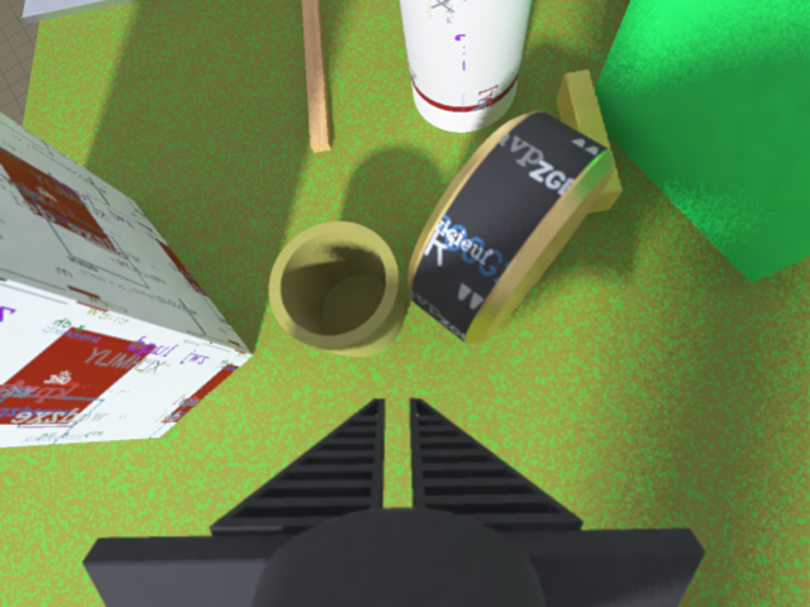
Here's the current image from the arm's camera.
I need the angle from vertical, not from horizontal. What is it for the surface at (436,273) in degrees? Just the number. 35
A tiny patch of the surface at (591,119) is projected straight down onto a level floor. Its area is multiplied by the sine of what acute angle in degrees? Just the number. 90
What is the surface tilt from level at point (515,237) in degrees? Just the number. 23
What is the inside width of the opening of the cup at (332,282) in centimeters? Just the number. 4.1
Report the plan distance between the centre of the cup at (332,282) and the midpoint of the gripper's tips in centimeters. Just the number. 5.1
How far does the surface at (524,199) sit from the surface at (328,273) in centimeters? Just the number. 10.1
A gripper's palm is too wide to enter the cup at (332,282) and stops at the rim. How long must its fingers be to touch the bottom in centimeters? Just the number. 4.3
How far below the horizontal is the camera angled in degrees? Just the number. 73
